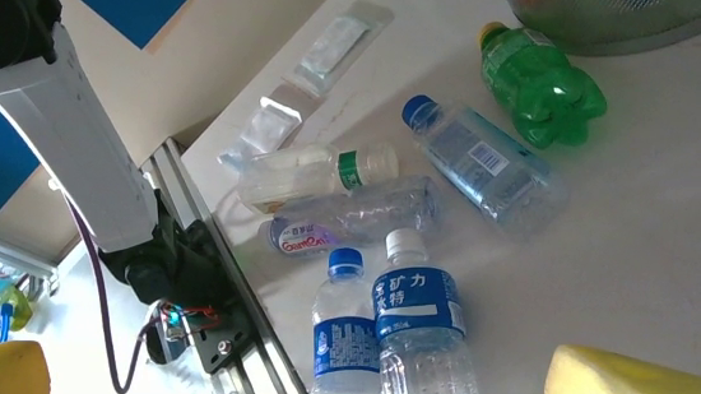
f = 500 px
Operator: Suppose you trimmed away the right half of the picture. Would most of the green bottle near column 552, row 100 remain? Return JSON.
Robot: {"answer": "no"}
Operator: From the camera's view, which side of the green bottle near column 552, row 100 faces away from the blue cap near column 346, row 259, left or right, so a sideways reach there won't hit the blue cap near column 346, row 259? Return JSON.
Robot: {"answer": "right"}
